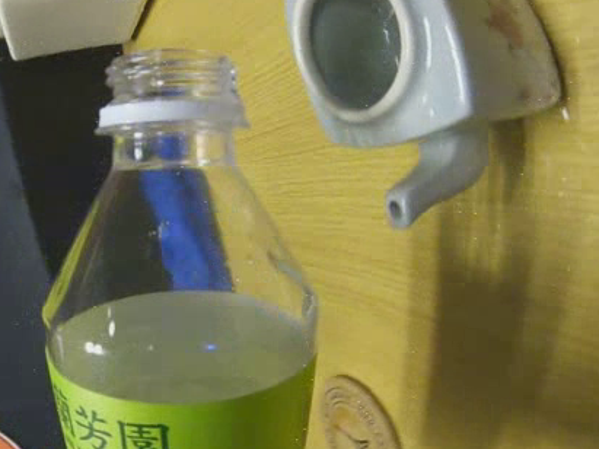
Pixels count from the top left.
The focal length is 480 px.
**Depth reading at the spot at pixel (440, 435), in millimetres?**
192

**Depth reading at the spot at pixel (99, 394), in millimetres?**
73

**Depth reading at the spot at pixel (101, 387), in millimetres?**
74

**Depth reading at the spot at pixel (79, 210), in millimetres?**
508

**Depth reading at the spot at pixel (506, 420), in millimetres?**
155

